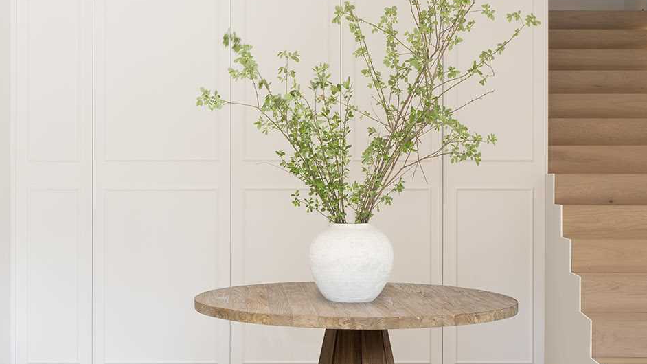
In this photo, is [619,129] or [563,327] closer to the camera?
[563,327]

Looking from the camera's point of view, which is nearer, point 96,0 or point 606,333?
point 606,333

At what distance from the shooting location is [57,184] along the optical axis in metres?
5.10

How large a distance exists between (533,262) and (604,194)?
577 mm

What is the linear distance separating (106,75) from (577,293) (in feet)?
9.66

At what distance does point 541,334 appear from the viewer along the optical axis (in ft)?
16.1

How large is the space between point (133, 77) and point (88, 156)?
0.53m

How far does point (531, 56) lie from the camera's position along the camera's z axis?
495 cm

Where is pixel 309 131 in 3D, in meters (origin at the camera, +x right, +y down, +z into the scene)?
(-0.04, -0.16, 2.65)

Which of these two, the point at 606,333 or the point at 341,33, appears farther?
the point at 341,33

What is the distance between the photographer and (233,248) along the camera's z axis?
5.05 m

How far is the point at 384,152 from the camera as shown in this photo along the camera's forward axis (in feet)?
8.92

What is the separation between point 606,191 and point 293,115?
277 centimetres

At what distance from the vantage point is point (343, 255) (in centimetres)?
263

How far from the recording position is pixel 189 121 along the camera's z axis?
507 centimetres

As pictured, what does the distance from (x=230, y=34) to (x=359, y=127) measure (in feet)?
7.74

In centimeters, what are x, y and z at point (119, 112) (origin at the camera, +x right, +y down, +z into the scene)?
(-119, -41, 510)

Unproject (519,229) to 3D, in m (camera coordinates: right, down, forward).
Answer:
(1.16, 0.28, 4.96)

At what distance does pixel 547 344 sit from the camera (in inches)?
191

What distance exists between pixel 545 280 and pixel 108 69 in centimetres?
285

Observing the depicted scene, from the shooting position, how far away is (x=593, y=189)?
4782 millimetres
